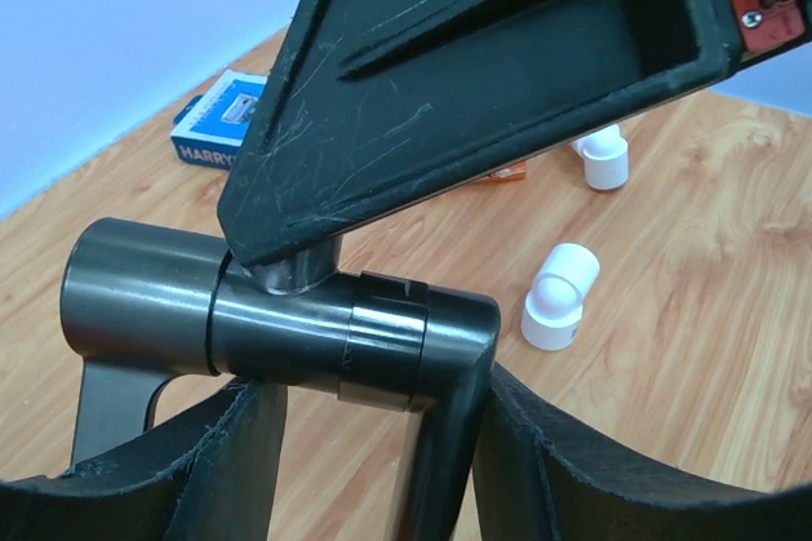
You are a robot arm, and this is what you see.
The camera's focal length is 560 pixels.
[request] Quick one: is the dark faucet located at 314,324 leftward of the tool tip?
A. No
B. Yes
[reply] B.
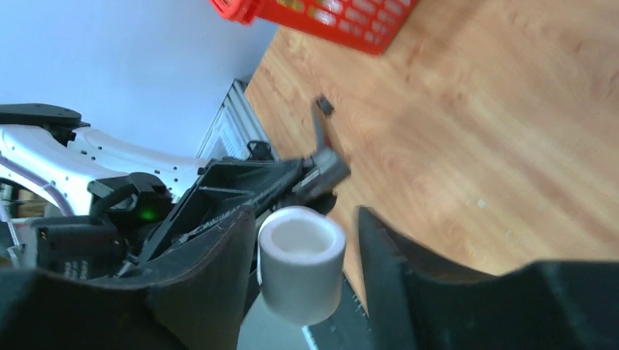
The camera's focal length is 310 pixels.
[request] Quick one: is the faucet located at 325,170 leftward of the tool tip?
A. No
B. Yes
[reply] A.
